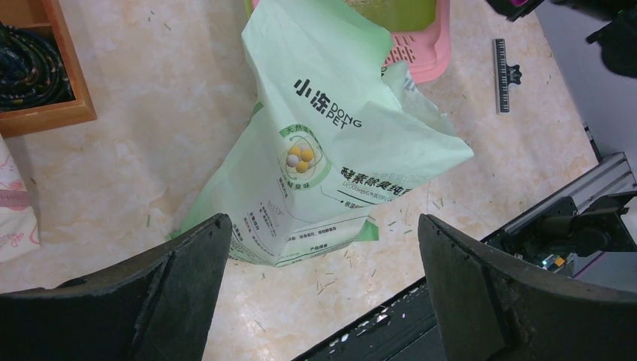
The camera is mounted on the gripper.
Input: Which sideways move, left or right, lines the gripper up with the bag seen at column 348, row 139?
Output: Right.
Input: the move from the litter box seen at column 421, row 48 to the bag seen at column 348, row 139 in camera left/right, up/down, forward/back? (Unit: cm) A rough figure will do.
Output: 11 centimeters left, then 14 centimeters down, then 17 centimeters back.
